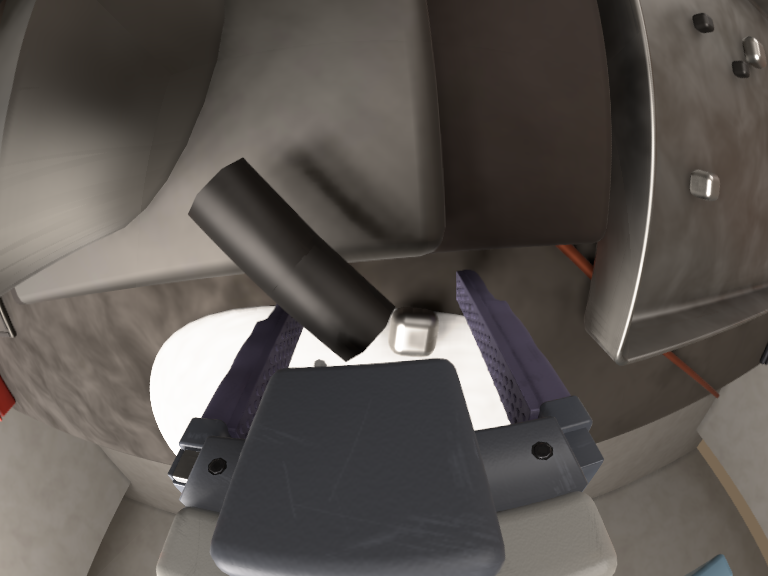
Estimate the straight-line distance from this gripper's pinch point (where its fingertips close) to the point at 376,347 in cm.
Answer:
4.1

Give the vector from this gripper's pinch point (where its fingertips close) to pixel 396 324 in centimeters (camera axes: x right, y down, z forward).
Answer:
(0.8, 1.8, 0.2)

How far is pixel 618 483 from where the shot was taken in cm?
171.7

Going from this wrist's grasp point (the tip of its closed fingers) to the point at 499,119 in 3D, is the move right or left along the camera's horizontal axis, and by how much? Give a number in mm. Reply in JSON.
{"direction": "right", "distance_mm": 41}

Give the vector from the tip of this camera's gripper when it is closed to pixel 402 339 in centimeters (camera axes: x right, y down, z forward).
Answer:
(1.2, 2.6, 0.2)

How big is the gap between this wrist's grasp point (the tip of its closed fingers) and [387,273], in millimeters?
16

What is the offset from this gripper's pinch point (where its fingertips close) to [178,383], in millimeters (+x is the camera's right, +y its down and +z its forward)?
(-161, 74, 37)

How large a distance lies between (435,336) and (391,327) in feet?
0.083

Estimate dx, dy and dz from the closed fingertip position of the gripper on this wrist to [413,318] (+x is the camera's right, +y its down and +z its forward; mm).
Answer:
(18, 15, 1)

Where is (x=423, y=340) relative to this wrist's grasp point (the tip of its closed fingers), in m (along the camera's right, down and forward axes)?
(0.023, 0.027, 0.002)

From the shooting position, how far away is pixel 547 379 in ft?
0.269

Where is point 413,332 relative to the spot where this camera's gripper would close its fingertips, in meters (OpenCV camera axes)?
(0.018, 0.022, 0.001)

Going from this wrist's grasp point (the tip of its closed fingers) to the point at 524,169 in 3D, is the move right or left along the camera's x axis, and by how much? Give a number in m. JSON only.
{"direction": "right", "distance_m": 0.051}

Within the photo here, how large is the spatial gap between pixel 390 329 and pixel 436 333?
26 mm

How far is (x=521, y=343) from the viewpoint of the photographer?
0.100 metres

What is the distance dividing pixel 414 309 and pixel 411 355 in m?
0.026

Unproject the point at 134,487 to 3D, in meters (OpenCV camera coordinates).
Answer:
(-2.175, 1.739, 1.737)

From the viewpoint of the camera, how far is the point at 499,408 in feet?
0.703

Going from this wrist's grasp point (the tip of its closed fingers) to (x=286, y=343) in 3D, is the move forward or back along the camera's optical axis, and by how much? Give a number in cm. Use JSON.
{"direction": "back", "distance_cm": 4.1}

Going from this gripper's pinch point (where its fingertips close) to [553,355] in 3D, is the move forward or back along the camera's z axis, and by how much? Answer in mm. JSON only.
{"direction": "forward", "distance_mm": 40}
